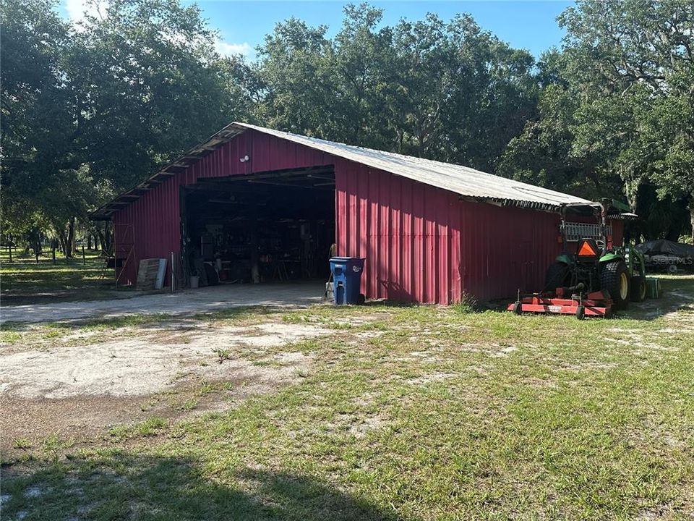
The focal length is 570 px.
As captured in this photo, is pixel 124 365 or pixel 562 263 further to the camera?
pixel 562 263

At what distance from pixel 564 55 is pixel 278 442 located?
27.6 meters

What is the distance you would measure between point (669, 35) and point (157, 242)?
22.5m

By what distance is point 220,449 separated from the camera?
3953 mm

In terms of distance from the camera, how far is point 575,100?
27891mm

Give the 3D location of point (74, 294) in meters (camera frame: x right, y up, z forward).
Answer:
(-7.63, -0.94, 15.93)

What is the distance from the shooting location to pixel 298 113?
104 ft

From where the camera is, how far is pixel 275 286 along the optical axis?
18078 mm

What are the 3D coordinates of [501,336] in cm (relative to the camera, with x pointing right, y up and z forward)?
(221, -109, 815)

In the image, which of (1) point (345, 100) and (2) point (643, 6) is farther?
(1) point (345, 100)

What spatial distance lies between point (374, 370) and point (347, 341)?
6.07ft

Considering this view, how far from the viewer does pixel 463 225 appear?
1149 centimetres

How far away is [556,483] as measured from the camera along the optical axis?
3391 millimetres

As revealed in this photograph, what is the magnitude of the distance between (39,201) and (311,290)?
1246cm

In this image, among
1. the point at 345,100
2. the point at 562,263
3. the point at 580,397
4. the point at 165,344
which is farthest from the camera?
the point at 345,100

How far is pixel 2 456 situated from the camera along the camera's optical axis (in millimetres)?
3875

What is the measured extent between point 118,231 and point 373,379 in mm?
16236

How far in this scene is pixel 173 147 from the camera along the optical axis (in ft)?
70.4

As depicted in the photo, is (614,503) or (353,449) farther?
(353,449)

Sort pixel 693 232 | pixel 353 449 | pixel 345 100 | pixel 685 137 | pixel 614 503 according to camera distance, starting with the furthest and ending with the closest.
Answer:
pixel 345 100
pixel 693 232
pixel 685 137
pixel 353 449
pixel 614 503

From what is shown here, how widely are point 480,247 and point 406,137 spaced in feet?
77.5

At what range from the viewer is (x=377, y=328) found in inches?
361

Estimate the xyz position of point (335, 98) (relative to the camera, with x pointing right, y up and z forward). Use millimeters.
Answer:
(-663, 9020, 31656)
